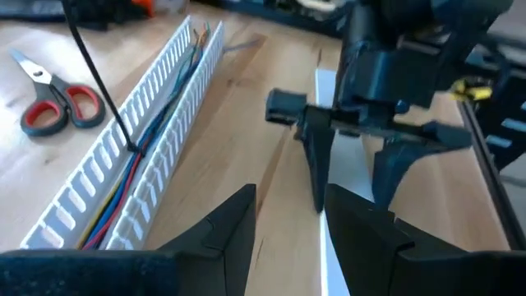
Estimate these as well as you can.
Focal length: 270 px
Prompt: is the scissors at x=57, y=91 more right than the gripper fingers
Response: no

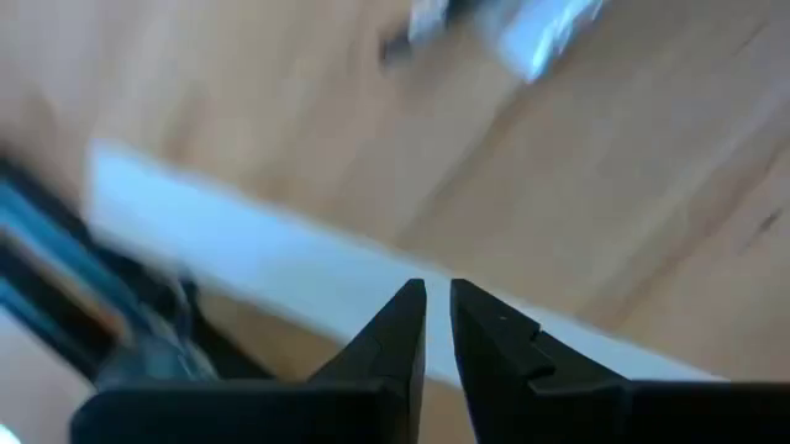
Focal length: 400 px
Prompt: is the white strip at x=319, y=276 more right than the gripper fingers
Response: no

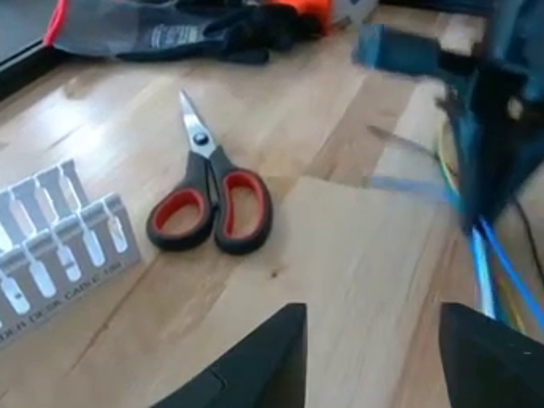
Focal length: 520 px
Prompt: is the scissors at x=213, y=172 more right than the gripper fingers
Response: no

